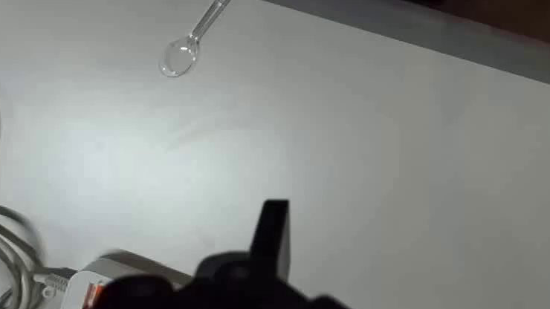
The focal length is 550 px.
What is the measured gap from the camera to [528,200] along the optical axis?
478mm

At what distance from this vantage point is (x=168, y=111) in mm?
515

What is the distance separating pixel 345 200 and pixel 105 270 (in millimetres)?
230

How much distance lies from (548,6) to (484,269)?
0.967 m

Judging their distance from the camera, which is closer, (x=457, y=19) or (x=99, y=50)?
(x=457, y=19)

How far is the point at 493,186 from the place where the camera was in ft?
1.576

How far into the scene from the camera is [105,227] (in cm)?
54.3

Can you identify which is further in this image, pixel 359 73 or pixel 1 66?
pixel 1 66

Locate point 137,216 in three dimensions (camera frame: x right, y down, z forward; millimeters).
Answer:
(-129, 59, 536)

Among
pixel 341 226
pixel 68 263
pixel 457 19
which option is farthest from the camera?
pixel 68 263

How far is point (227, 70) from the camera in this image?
0.500 metres

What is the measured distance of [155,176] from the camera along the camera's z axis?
0.527 metres

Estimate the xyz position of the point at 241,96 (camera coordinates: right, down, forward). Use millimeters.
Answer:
(-29, -53, 502)

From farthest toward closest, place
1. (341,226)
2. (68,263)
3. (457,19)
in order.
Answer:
(68,263) → (341,226) → (457,19)

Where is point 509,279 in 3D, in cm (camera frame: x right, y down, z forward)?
(22.1, 11.9, 49.2)

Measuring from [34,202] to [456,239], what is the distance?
40.2 centimetres

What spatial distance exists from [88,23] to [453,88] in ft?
1.085

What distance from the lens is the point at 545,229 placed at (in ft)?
1.574

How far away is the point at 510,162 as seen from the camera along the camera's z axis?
47.4cm

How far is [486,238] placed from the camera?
489mm

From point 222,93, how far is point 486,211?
26.5 centimetres

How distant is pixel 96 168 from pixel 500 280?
0.395m

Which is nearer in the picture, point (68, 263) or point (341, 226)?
point (341, 226)
